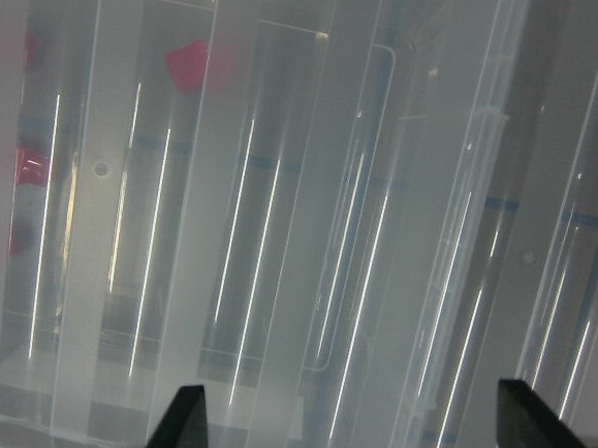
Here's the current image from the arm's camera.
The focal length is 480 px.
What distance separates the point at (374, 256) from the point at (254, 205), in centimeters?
12.1 cm.

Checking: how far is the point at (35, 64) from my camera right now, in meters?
0.424 m.

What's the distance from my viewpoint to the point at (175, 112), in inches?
16.3 in.

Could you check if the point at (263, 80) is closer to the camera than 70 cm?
Yep.

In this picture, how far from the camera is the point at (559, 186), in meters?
0.436 m.

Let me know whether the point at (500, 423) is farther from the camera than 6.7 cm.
Yep.

